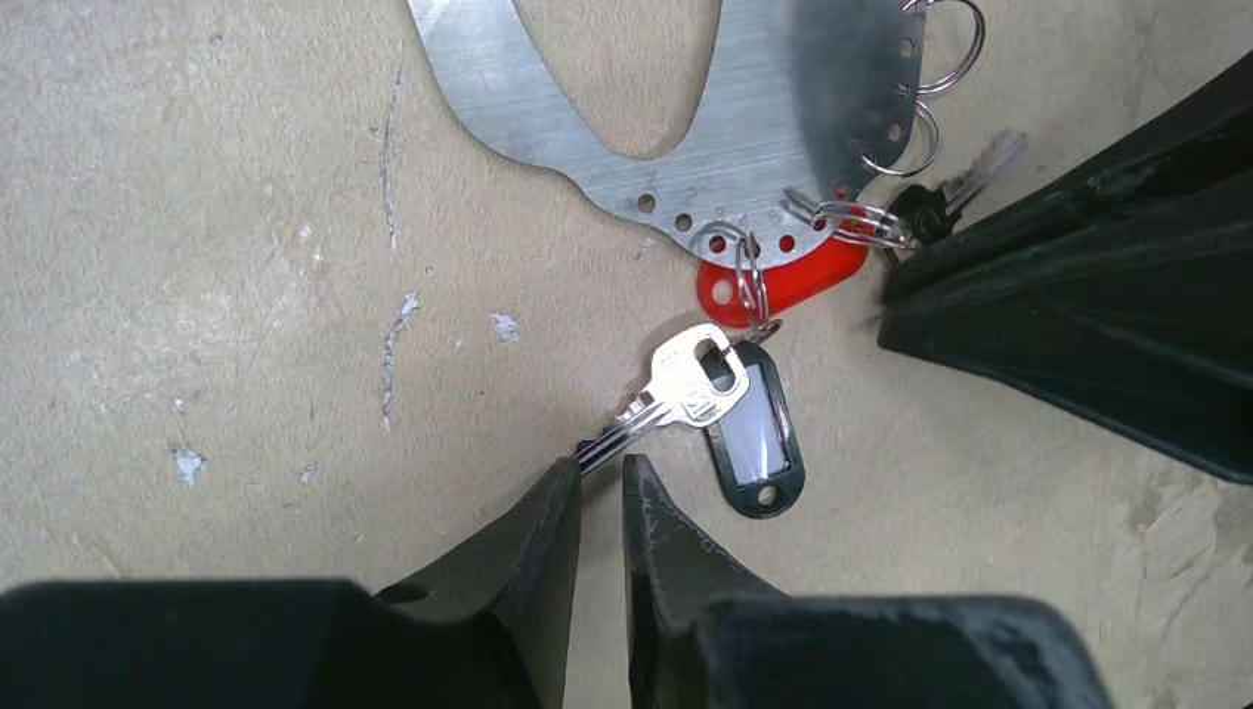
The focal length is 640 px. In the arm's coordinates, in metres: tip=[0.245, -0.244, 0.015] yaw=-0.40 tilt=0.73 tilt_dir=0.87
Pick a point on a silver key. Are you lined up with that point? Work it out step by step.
Silver key: pixel (692, 381)
Spot straight below the gripper: (597, 460)
Offset right in the image ~ 0.022 m
Offset up in the image ~ 0.019 m
Image right, in the arm's axes = (cos(yaw), sin(yaw)) = (cos(-0.40), sin(-0.40)) = (0.921, -0.389)
Image up, in the arm's axes = (-sin(yaw), cos(yaw)) = (0.389, 0.921)
Move = offset right * image right + offset up * image up = 0.022 * (0.921, -0.389) + 0.019 * (0.389, 0.921) = (0.028, 0.009) m
Goal = tip + move = (0.245, -0.244) + (0.028, 0.009) = (0.273, -0.235) m
Distance to move = sqrt(0.028**2 + 0.009**2) = 0.029 m
Lined up (within 0.02 m)? 0.029 >= 0.02, so no
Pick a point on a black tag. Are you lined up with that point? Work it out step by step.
Black tag: pixel (757, 445)
Spot straight below the gripper: (597, 460)
Offset right in the image ~ 0.040 m
Offset up in the image ~ 0.002 m
Image right, in the arm's axes = (cos(yaw), sin(yaw)) = (cos(-0.40), sin(-0.40)) = (0.921, -0.389)
Image up, in the arm's axes = (-sin(yaw), cos(yaw)) = (0.389, 0.921)
Move = offset right * image right + offset up * image up = 0.040 * (0.921, -0.389) + 0.002 * (0.389, 0.921) = (0.038, -0.014) m
Goal = tip + move = (0.245, -0.244) + (0.038, -0.014) = (0.283, -0.258) m
Distance to move = sqrt(0.038**2 + (-0.014)**2) = 0.040 m
Lined up (within 0.02 m)? 0.040 >= 0.02, so no
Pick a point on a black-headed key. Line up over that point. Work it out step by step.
Black-headed key: pixel (946, 200)
Spot straight below the gripper: (597, 460)
Offset right in the image ~ 0.094 m
Offset up in the image ~ 0.066 m
Image right, in the arm's axes = (cos(yaw), sin(yaw)) = (cos(-0.40), sin(-0.40)) = (0.921, -0.389)
Image up, in the arm's axes = (-sin(yaw), cos(yaw)) = (0.389, 0.921)
Move = offset right * image right + offset up * image up = 0.094 * (0.921, -0.389) + 0.066 * (0.389, 0.921) = (0.112, 0.024) m
Goal = tip + move = (0.245, -0.244) + (0.112, 0.024) = (0.357, -0.220) m
Distance to move = sqrt(0.112**2 + 0.024**2) = 0.115 m
Lined up to begin with (within 0.02 m)? 0.115 >= 0.02, so no
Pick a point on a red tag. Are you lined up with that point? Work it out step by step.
Red tag: pixel (800, 275)
Spot straight below the gripper: (597, 460)
Offset right in the image ~ 0.049 m
Offset up in the image ~ 0.045 m
Image right, in the arm's axes = (cos(yaw), sin(yaw)) = (cos(-0.40), sin(-0.40)) = (0.921, -0.389)
Image up, in the arm's axes = (-sin(yaw), cos(yaw)) = (0.389, 0.921)
Move = offset right * image right + offset up * image up = 0.049 * (0.921, -0.389) + 0.045 * (0.389, 0.921) = (0.063, 0.022) m
Goal = tip + move = (0.245, -0.244) + (0.063, 0.022) = (0.308, -0.222) m
Distance to move = sqrt(0.063**2 + 0.022**2) = 0.067 m
Lined up (within 0.02 m)? 0.067 >= 0.02, so no
